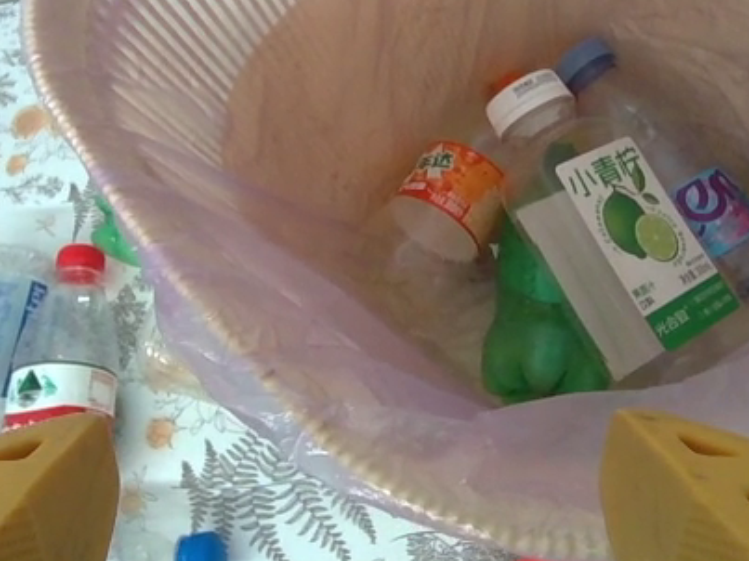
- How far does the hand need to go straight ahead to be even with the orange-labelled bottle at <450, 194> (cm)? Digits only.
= 27.5
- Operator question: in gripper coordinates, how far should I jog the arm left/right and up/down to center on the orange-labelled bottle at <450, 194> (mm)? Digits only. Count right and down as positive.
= (+50, +105)
